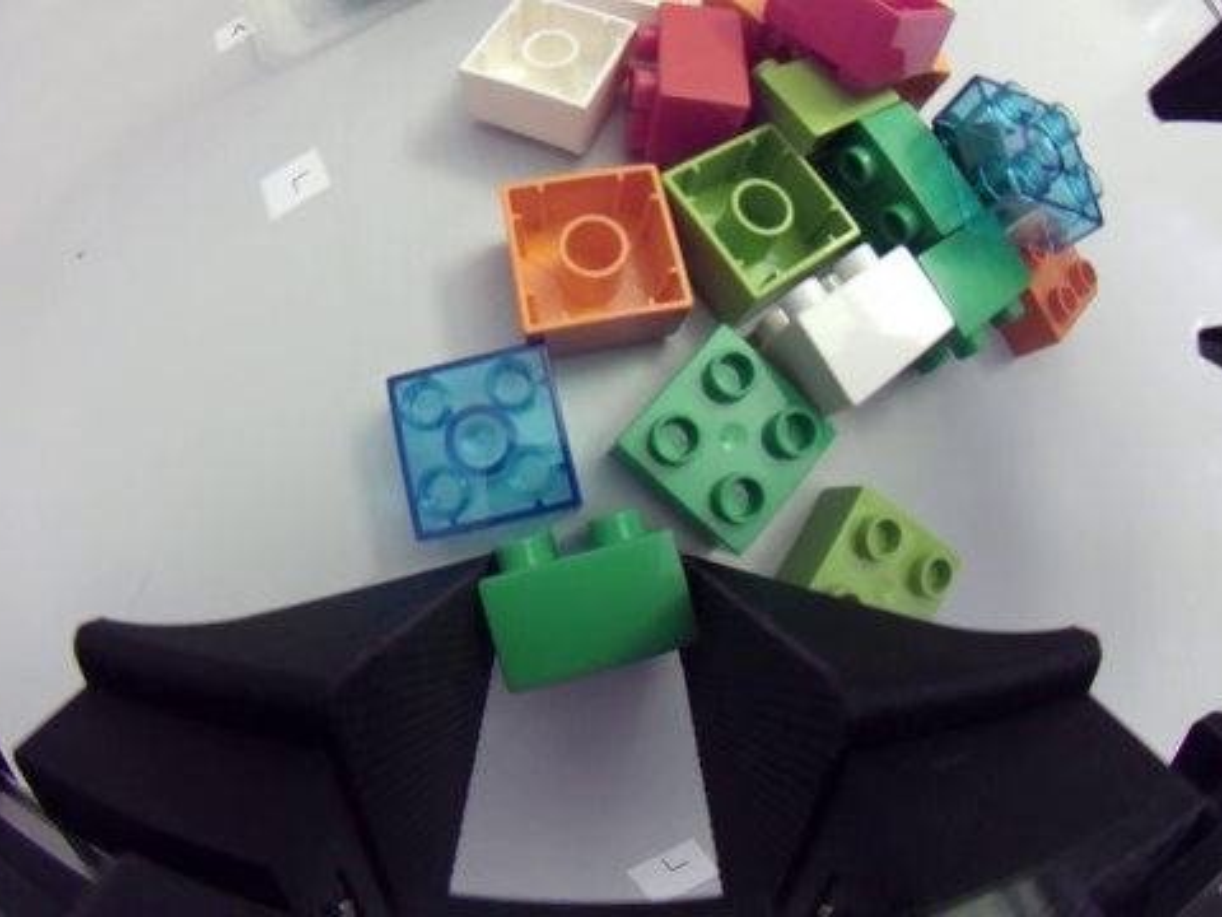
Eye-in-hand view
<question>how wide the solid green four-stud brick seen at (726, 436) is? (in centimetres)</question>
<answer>3.1 centimetres</answer>
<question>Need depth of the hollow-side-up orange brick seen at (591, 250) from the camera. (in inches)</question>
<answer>4.4 inches</answer>
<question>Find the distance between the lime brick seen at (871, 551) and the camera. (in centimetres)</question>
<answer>9.9 centimetres</answer>
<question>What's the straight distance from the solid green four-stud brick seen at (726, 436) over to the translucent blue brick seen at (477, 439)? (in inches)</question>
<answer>1.8 inches</answer>
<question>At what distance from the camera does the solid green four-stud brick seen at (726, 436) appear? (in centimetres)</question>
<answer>10.4 centimetres</answer>
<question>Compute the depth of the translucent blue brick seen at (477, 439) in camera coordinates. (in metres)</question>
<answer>0.103 metres</answer>
